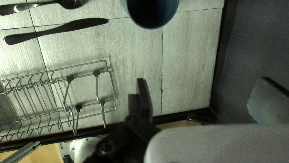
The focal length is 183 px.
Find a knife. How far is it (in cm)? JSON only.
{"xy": [54, 30], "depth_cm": 42.2}
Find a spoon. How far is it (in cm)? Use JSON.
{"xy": [70, 0], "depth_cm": 39.4}
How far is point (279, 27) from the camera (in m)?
0.397
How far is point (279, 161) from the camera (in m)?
0.068
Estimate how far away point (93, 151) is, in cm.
52.0
